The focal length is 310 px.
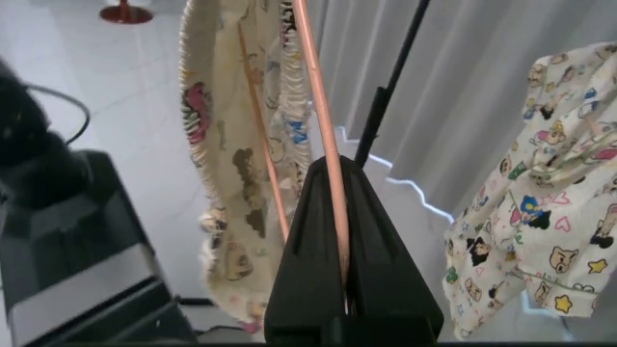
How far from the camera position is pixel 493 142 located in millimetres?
1212

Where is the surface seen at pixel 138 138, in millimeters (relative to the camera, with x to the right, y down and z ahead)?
(-849, -163, 1544)

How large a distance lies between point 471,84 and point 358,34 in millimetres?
616

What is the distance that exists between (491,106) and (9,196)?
136.3 cm

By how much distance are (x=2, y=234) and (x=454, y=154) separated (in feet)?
4.681

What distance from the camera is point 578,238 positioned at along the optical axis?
1.413ft

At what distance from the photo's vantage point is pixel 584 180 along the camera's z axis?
44.6 centimetres

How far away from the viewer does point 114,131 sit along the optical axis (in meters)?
1.551

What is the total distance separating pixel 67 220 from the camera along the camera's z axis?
16.01 inches

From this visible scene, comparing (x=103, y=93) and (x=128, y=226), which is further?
(x=103, y=93)

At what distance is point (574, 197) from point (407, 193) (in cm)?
115.1

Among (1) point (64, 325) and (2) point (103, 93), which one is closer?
(1) point (64, 325)

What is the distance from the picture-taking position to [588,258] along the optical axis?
1.302ft

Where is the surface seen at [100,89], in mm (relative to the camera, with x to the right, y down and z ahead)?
(-1196, -471, 1772)

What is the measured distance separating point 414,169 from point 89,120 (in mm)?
1684

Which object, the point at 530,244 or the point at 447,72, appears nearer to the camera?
the point at 530,244

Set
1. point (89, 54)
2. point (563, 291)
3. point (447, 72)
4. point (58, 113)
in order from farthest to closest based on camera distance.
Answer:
point (89, 54) > point (58, 113) > point (447, 72) > point (563, 291)

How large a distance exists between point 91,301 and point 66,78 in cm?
199.7

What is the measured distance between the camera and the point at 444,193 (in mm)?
1466

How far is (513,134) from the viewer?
1.139 metres

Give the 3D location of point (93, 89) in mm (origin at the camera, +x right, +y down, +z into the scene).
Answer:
(-1235, -468, 1763)

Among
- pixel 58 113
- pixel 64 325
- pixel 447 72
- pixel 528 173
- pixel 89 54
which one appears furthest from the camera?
pixel 89 54

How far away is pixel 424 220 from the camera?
148.5cm
